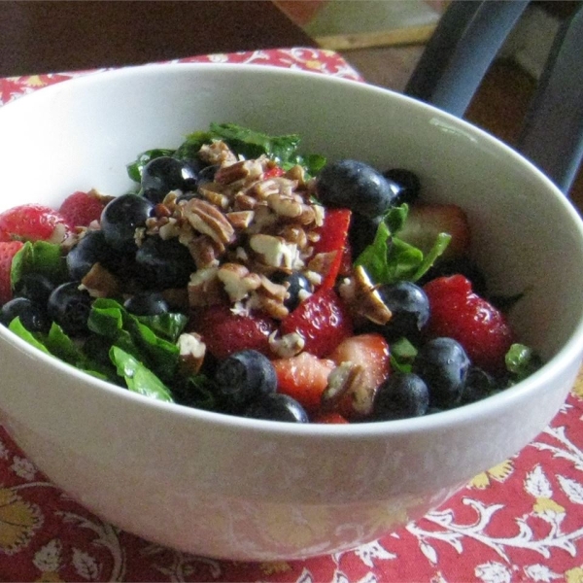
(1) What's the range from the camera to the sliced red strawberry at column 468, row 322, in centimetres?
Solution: Roughly 31.7 centimetres from the viewpoint.
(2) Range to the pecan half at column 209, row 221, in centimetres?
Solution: About 30.8 centimetres.
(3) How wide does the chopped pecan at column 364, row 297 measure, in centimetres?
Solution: Just about 0.8 centimetres.
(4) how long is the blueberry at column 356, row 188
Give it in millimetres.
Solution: Around 21 millimetres, longest side.
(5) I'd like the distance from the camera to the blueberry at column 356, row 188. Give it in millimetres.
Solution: Maybe 331 millimetres.
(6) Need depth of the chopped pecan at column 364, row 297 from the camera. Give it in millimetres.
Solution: Around 314 millimetres.
